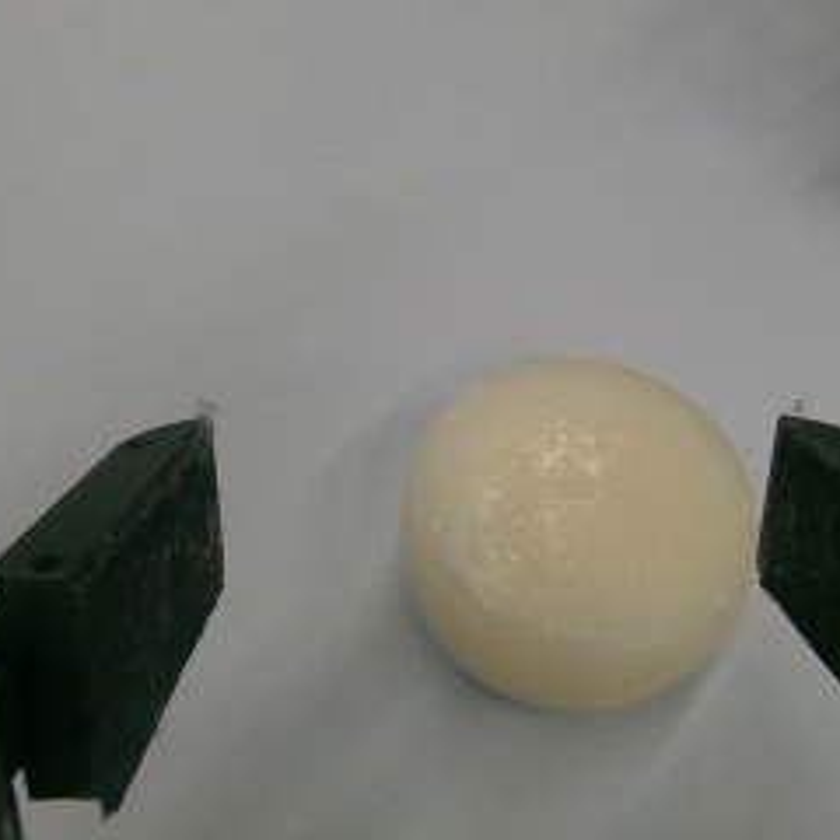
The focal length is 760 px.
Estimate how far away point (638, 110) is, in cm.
25.2
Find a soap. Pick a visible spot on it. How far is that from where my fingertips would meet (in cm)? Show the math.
Where the fingertips would meet: pixel (478, 470), depth ≈ 11.4 cm
Soap: pixel (579, 526), depth ≈ 13.2 cm
Ahead = object depth - fingertip depth = 13.2 - 11.4 = 1.8 cm
Right of the fingertips ≈ 1.9 cm
Down from the fingertips ≈ 1.1 cm
Total distance = sqrt(ahead^2 + right^2 + down^2) = sqrt(1.8^2 + 1.9^2 + 1.1^2) = 2.8 cm
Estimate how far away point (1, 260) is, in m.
0.205
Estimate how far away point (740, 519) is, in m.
0.136
